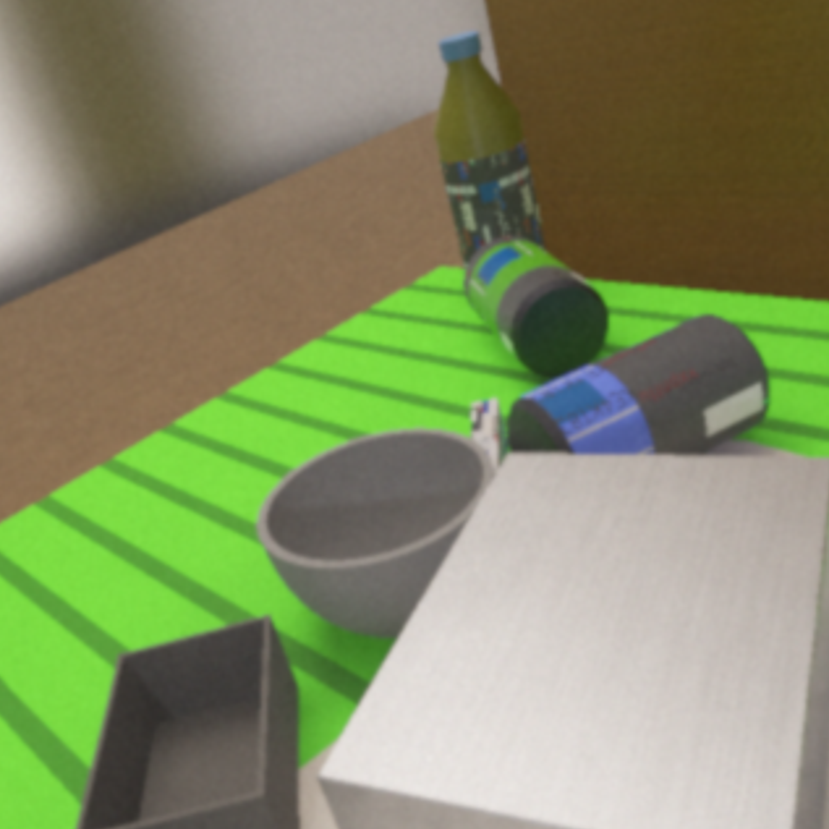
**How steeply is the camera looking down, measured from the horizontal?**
27 deg

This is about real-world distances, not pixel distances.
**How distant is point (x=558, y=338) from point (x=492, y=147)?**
17.1 centimetres

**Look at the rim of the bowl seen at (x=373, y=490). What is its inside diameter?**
10.2 centimetres

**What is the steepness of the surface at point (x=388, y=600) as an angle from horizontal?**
77 deg

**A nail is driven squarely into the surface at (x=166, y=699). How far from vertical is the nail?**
90 deg

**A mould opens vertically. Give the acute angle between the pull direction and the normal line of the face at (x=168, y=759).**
0 deg

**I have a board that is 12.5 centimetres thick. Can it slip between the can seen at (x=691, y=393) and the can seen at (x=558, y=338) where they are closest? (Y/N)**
N

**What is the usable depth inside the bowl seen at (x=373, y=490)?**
5.7 centimetres

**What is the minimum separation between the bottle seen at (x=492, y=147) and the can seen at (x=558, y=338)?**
1.8 centimetres

